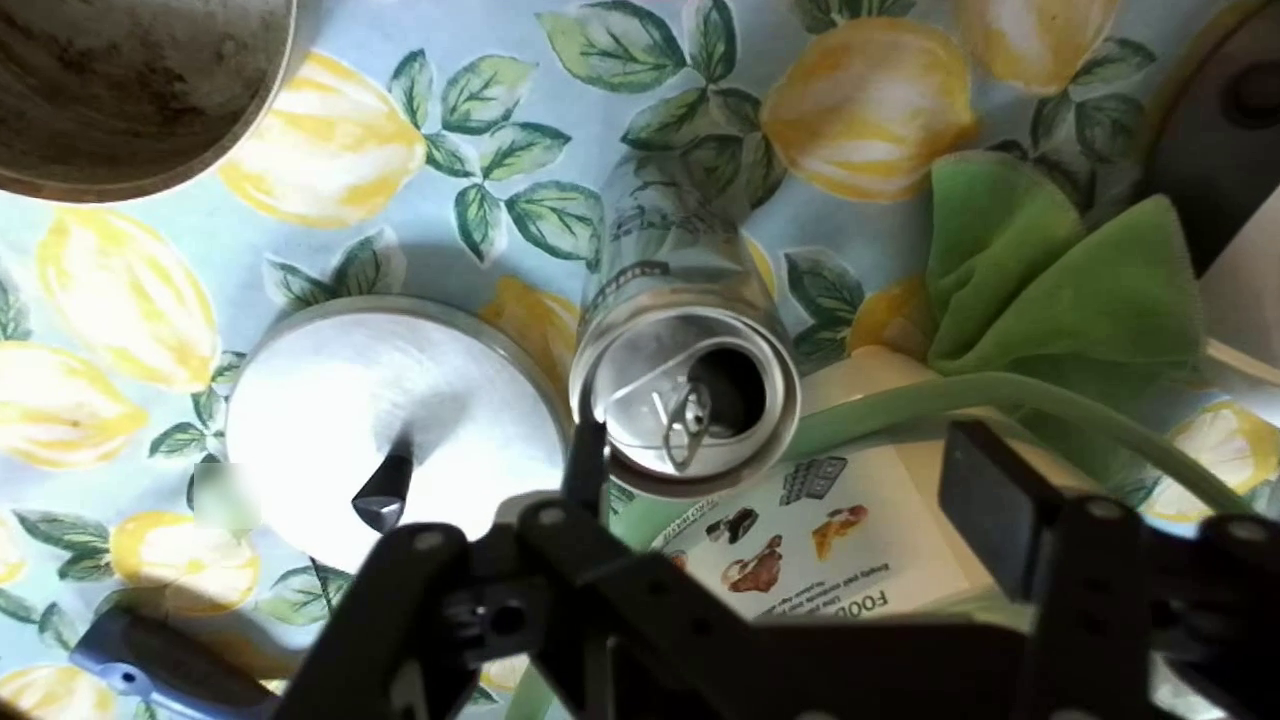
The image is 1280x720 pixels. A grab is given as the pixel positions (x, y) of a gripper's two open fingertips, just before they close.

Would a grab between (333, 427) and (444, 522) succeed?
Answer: Yes

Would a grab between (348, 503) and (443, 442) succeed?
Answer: Yes

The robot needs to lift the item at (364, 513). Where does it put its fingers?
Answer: [[378, 440], [412, 505]]

